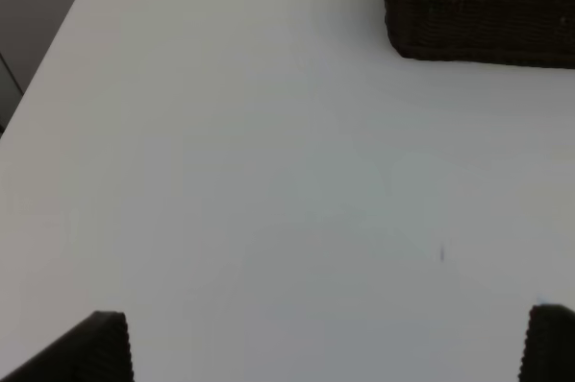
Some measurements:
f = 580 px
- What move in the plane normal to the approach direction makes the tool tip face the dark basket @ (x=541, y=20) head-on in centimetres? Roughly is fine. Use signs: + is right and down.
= [18, -1]
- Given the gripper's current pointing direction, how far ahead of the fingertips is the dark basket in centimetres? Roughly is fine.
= 37
